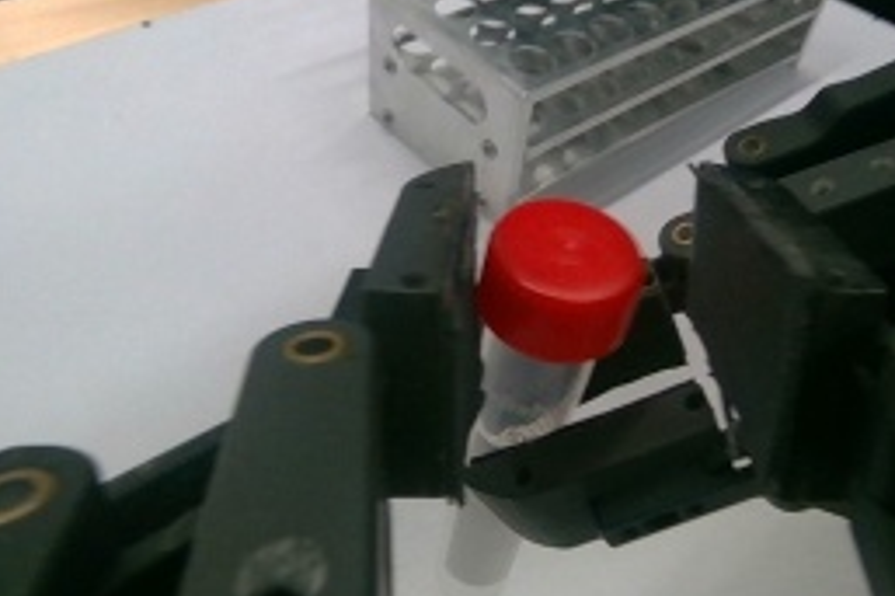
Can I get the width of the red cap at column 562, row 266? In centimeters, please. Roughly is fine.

2 centimeters

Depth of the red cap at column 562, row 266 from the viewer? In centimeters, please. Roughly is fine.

10 centimeters

